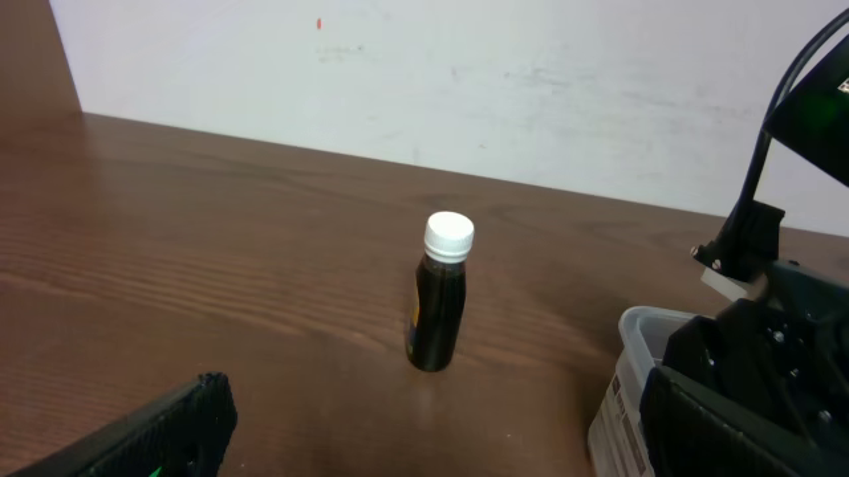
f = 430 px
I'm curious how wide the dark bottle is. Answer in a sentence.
The span of the dark bottle from edge to edge is 3.2 centimetres.
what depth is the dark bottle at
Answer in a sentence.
Relative to the camera, the dark bottle sits at a depth of 26.0 centimetres.
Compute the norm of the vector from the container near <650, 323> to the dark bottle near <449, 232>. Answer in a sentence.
The vector from the container near <650, 323> to the dark bottle near <449, 232> has a length of 12.2 centimetres.
